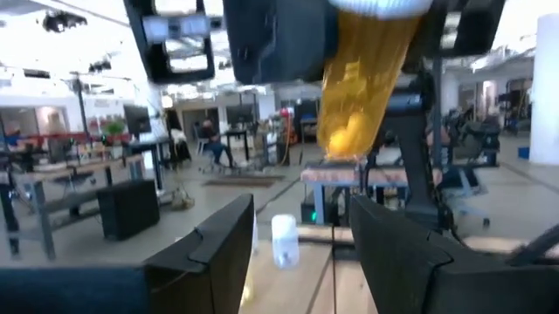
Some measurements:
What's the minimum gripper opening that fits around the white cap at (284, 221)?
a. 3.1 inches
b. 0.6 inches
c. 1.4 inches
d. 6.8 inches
c.
